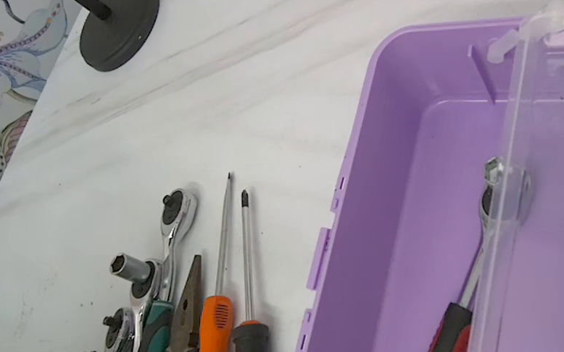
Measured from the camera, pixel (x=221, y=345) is 14.0 inches away.
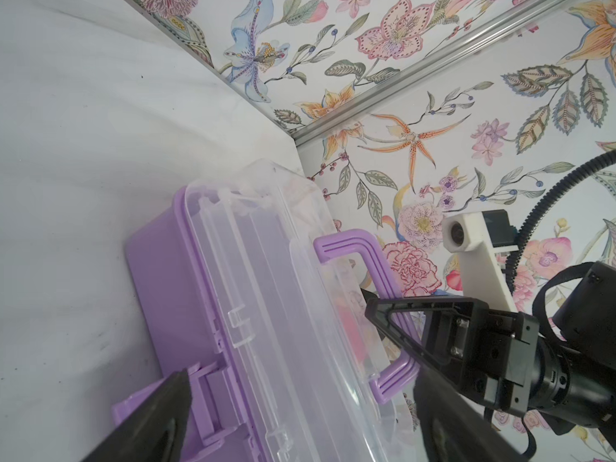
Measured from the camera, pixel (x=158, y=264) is 7.6 inches away.
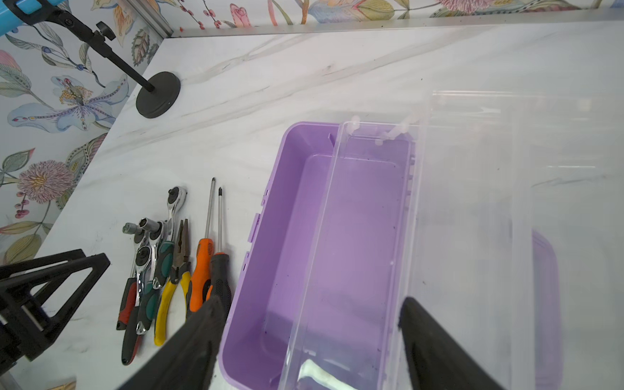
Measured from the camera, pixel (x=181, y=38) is 23.0 inches away.
